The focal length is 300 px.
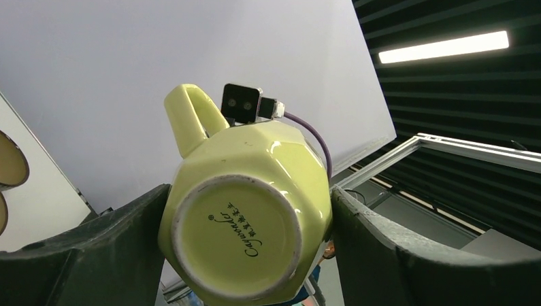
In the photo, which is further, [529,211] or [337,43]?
[529,211]

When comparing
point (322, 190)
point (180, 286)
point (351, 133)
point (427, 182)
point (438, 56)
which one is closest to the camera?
point (322, 190)

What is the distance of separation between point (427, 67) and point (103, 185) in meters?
2.870

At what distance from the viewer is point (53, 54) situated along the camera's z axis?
675 mm

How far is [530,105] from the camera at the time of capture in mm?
2226

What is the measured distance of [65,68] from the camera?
27.01 inches

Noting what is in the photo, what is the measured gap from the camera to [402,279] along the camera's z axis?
0.066 meters

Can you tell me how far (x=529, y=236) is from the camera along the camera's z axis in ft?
9.398

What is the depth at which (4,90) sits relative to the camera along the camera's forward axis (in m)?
0.656

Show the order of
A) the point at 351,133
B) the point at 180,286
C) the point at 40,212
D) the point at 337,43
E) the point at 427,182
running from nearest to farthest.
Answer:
the point at 40,212 < the point at 180,286 < the point at 337,43 < the point at 351,133 < the point at 427,182

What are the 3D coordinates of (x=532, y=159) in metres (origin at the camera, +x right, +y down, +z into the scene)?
(0.551, 0.014, 0.627)

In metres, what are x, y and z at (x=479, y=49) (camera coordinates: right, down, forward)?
(1.531, -0.760, 2.190)

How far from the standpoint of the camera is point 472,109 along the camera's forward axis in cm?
261.7

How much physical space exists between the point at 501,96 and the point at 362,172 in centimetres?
213.1

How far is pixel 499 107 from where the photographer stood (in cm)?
242.4

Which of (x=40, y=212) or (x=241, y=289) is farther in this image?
(x=40, y=212)

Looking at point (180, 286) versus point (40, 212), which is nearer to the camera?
point (40, 212)

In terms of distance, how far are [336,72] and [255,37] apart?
0.284 m

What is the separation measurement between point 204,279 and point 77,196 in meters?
0.717

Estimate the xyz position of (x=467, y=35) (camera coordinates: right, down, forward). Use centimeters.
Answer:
(149.5, -89.2, 227.2)

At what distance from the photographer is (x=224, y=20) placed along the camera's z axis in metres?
0.800

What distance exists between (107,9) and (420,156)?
11.755ft

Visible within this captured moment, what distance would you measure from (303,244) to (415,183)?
13.569 feet
